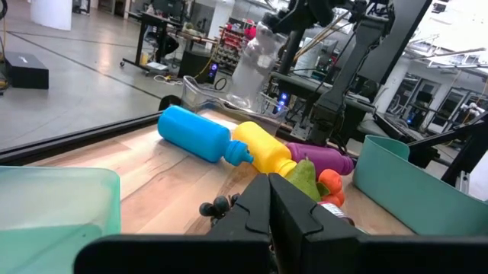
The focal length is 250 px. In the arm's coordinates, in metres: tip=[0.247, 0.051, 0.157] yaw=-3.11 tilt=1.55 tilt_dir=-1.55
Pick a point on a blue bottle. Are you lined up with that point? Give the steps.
Blue bottle: at (195, 133)
Spot straight below the gripper: below the image
Gap right in the image ≈ -0.071 m
Gap up in the image ≈ 0.342 m
Image right, in the arm's axes = (cos(yaw), sin(yaw)) = (cos(-3.11), sin(-3.11)) = (-1.000, -0.032)
Image up, in the arm's axes = (-sin(yaw), cos(yaw)) = (0.032, -1.000)
Move = gap right × image right + gap up × image up = -0.071 × (-1.000, -0.032) + 0.342 × (0.032, -1.000) = (0.082, -0.340) m
New position = tip + move = (0.247, 0.051) + (0.082, -0.340) = (0.329, -0.289) m
Length of the move = √(0.082² + (-0.340)²) = 0.350 m
Lined up (within 0.02 m)? 0.350 ≥ 0.02, so no
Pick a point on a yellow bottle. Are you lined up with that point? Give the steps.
Yellow bottle: at (270, 152)
Spot straight below the gripper: below the image
Gap right in the image ≈ 0.073 m
Gap up in the image ≈ 0.331 m
Image right, in the arm's axes = (cos(yaw), sin(yaw)) = (cos(-3.11), sin(-3.11)) = (-1.000, -0.032)
Image up, in the arm's axes = (-sin(yaw), cos(yaw)) = (0.032, -1.000)
Move = gap right × image right + gap up × image up = 0.073 × (-1.000, -0.032) + 0.331 × (0.032, -1.000) = (-0.062, -0.333) m
New position = tip + move = (0.247, 0.051) + (-0.062, -0.333) = (0.185, -0.282) m
Length of the move = √((-0.062)² + (-0.333)²) = 0.339 m
Lined up (within 0.02 m)? 0.339 ≥ 0.02, so no
